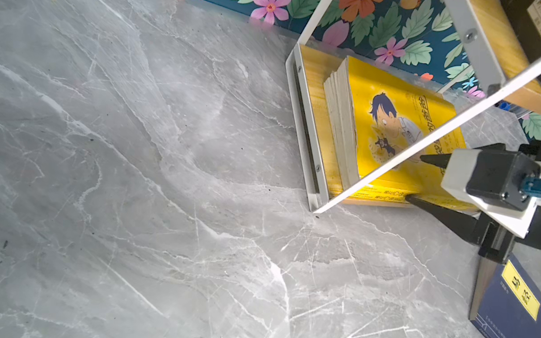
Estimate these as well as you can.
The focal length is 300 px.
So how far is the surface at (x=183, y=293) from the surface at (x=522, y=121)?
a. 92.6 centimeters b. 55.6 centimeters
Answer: a
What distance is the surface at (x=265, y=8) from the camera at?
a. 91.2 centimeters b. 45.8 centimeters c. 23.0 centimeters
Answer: b
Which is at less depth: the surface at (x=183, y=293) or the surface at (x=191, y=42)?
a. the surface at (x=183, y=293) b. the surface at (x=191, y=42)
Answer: a
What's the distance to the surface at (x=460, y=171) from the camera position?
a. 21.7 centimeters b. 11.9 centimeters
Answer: a
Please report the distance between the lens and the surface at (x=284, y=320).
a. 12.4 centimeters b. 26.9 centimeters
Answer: b
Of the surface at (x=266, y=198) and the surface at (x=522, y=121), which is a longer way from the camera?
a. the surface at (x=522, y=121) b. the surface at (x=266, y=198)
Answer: a
